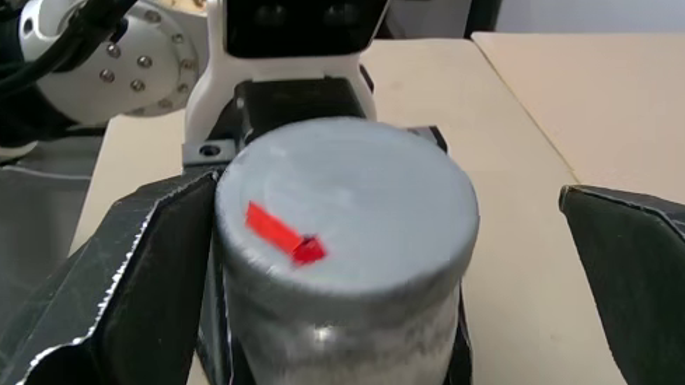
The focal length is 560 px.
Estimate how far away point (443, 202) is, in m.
0.096
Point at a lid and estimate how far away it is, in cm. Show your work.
Location: (390, 207)
Opposite edges: (218, 227), (476, 212)
Size in the image = √((476 − 218)² + (227 − 212)²) = 258 px
True size ≈ 4.3 cm
Distance = focal length × true size ÷ size in the image = 560 × 4.3 ÷ 258 = 9.3 cm
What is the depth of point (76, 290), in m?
0.061
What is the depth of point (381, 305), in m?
0.081
